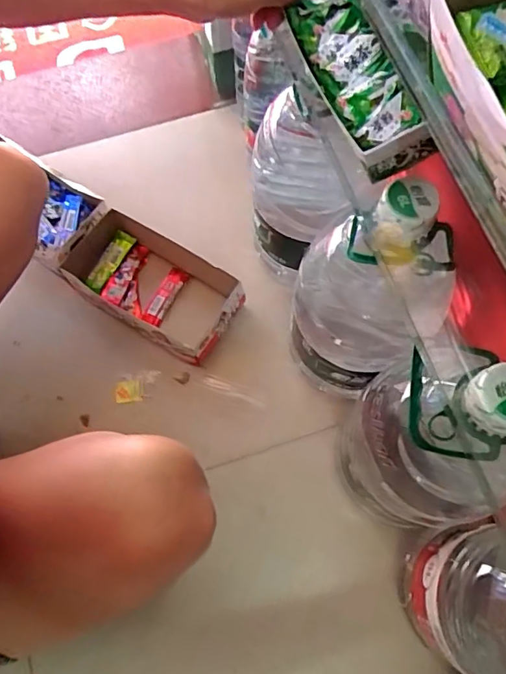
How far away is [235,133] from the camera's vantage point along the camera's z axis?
2.976ft

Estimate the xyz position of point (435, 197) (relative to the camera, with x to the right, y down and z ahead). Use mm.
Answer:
(150, -114, 426)

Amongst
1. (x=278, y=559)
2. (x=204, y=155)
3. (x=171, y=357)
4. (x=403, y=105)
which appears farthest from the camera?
(x=204, y=155)

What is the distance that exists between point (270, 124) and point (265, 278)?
26.7 centimetres

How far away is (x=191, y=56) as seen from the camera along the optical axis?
1.006 meters

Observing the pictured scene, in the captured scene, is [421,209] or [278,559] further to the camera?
[278,559]

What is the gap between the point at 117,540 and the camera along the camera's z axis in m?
0.331

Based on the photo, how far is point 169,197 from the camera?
857mm

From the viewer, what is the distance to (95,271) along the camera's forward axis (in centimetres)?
79.2

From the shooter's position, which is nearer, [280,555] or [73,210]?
[280,555]

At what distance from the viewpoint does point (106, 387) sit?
0.752 meters

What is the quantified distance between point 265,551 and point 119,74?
0.869 meters

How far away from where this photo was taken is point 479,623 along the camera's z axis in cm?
44.2

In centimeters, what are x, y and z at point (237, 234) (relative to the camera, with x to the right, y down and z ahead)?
(-2.4, -16.1, 82.2)

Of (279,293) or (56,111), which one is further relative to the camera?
(56,111)

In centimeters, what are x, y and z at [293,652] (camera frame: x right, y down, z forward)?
(5.0, 39.0, 64.4)

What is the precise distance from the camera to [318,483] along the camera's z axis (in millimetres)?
694

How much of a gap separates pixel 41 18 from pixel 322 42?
231 mm

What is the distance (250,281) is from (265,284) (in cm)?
2.2

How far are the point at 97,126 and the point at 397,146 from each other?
27.97 inches

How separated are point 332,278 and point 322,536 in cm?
33.6

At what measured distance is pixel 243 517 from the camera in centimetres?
68.2

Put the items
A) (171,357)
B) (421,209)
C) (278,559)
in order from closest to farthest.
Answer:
(421,209) < (278,559) < (171,357)
